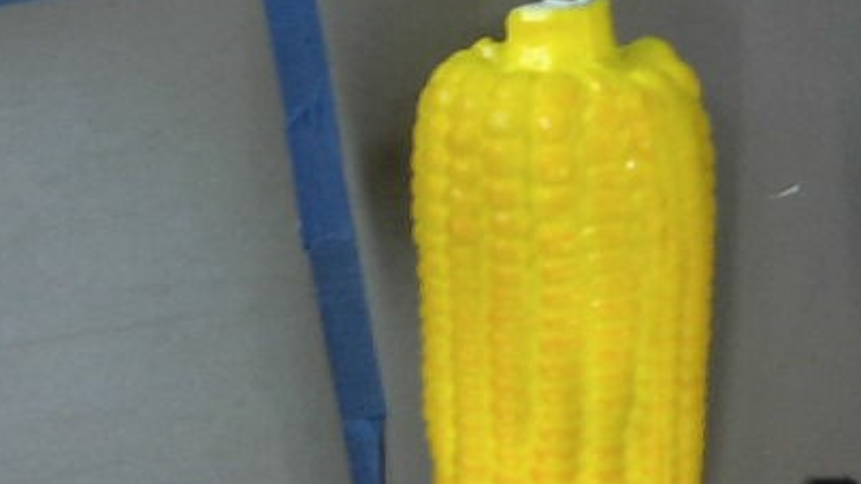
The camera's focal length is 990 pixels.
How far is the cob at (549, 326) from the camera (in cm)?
17.0
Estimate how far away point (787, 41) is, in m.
0.19
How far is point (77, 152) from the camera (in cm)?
19.1
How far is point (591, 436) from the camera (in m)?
0.16
